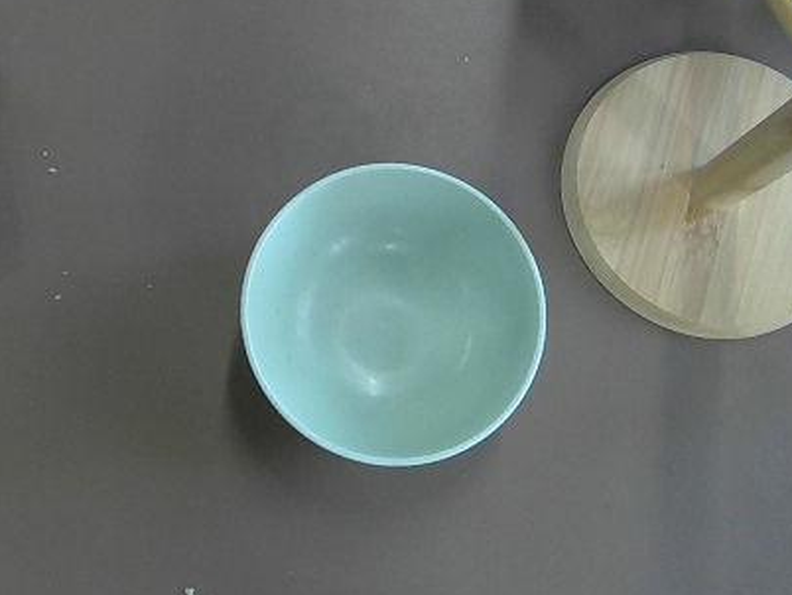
> Is the width of the pale-green bowl at (393,314) above 4 inches? Write 1 for yes and 0 for no.
1
> Range to the pale-green bowl at (393,314)? (Unit: inches) Use a full sentence.
The camera is separated from the pale-green bowl at (393,314) by 17.6 inches.
